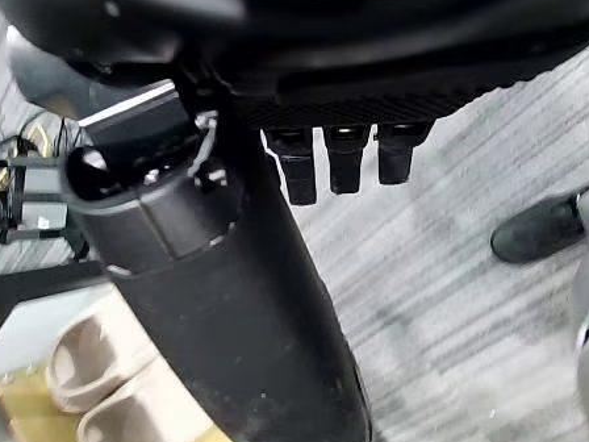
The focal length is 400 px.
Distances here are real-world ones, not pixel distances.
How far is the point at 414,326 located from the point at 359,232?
18.8 cm

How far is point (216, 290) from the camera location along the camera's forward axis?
66mm

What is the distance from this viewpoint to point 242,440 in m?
0.086

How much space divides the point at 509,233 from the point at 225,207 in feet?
2.036

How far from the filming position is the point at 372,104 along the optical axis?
0.204ft

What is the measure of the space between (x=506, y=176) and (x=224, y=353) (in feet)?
2.033

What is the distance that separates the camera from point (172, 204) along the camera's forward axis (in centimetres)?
5.7

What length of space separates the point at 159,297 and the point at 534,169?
0.632 meters

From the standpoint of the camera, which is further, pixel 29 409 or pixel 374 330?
pixel 374 330

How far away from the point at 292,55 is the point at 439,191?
0.633m

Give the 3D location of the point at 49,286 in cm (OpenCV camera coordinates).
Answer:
(-24.7, 6.6, 40.0)

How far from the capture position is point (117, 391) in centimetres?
46.4

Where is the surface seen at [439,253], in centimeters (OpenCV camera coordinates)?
(23.9, 5.3, 64.4)

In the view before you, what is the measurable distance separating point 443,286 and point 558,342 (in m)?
0.175

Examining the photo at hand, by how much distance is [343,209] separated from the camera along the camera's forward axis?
715 mm

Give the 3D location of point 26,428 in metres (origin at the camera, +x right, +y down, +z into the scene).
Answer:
(-0.334, 0.259, 0.489)

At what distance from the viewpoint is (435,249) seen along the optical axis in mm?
646

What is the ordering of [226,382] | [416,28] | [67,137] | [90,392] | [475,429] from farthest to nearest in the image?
[67,137] → [475,429] → [90,392] → [226,382] → [416,28]

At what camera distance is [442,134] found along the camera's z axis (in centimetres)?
62.5

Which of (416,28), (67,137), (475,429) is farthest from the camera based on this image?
(67,137)

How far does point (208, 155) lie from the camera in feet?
0.186

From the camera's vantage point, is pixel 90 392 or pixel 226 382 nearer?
pixel 226 382

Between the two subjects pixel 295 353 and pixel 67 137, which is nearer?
pixel 295 353
